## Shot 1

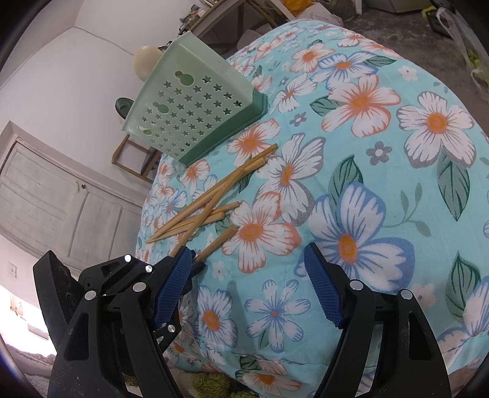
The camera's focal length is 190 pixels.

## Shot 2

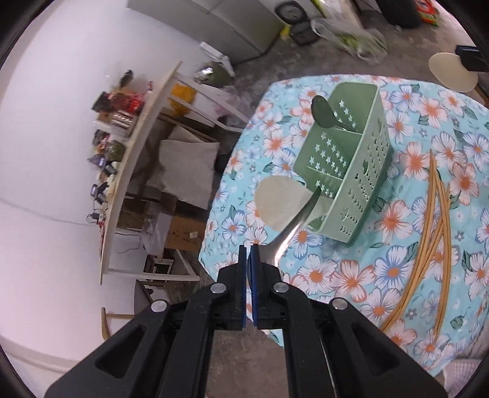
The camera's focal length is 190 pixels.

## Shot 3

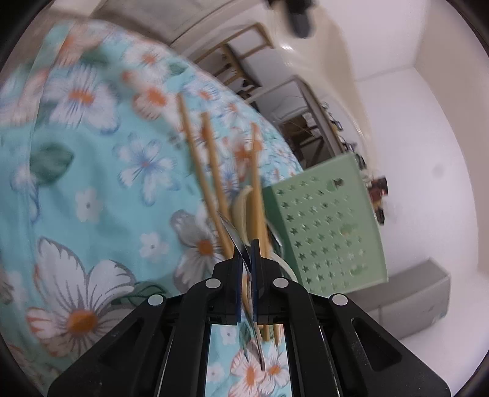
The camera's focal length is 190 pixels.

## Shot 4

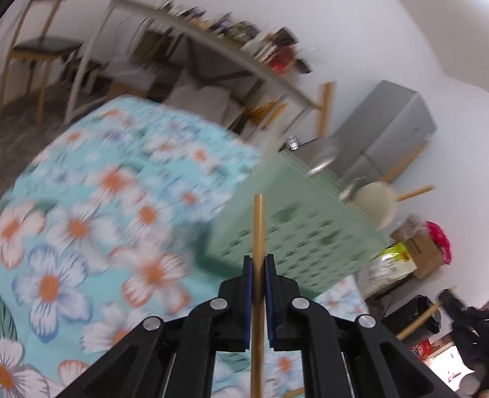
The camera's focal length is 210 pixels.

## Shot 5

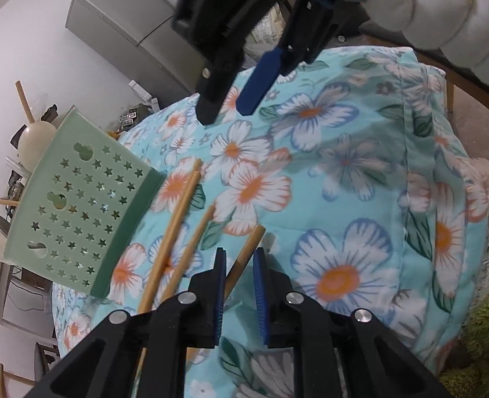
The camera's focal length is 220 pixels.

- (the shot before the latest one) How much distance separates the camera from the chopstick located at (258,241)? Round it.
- ~12 cm
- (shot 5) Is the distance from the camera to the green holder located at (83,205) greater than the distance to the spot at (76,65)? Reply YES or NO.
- NO
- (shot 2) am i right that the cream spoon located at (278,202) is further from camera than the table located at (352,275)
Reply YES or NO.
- NO
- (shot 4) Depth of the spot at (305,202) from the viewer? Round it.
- ~16 cm
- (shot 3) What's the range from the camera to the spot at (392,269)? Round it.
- ~169 cm
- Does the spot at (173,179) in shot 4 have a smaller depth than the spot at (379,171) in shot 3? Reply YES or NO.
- YES
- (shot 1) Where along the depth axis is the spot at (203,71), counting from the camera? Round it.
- ~16 cm
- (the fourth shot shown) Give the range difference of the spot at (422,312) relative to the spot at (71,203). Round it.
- ~83 cm
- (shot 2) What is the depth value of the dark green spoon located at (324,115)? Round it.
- ~17 cm
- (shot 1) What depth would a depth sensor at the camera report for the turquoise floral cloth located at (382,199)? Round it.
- ~8 cm
